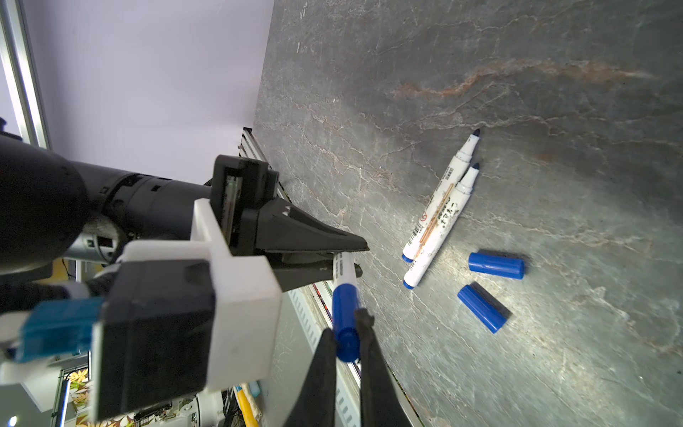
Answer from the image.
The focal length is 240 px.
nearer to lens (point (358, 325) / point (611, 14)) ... point (358, 325)
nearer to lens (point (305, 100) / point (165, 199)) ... point (165, 199)
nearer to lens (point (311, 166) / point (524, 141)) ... point (524, 141)
